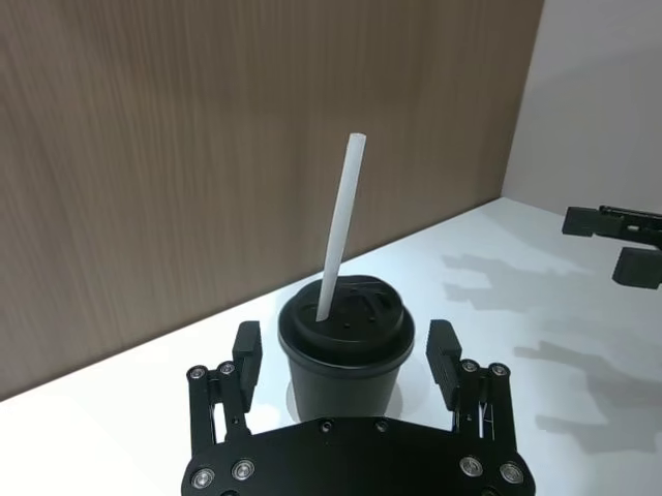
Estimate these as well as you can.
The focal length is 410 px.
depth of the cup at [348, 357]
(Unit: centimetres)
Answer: about 23.8 centimetres
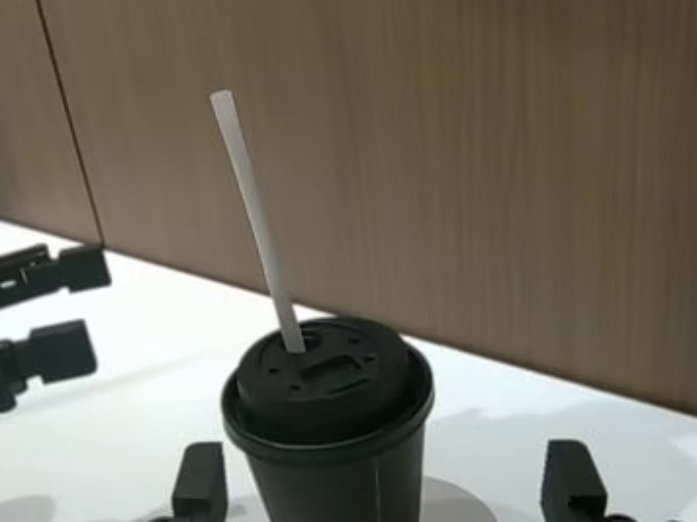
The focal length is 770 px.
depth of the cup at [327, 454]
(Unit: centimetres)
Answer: about 28.7 centimetres
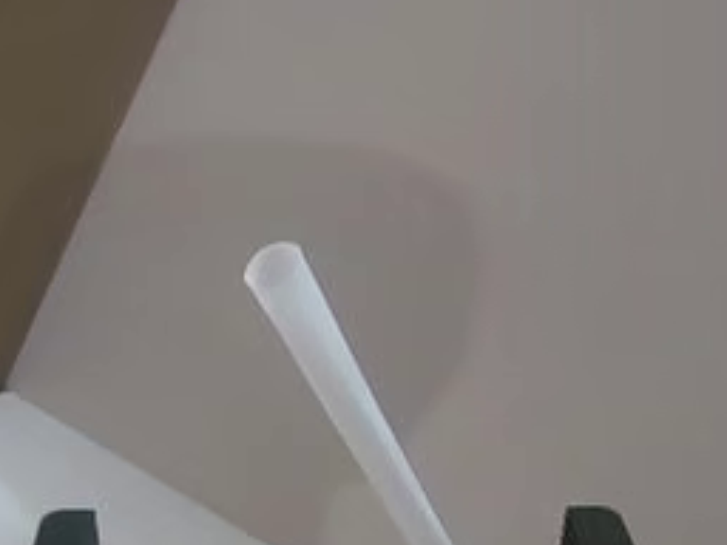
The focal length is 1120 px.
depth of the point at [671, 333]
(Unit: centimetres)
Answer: about 69.2 centimetres
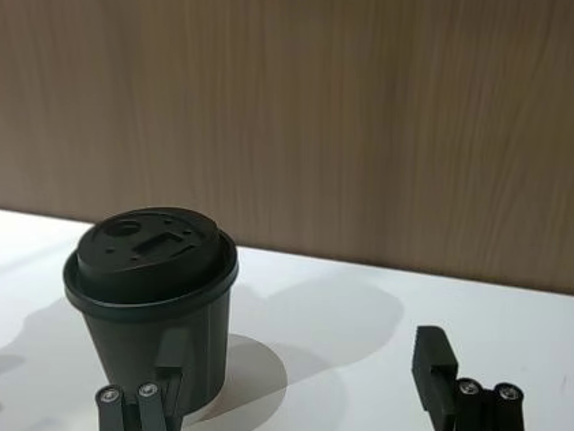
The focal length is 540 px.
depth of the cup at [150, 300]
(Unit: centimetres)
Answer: about 24.5 centimetres
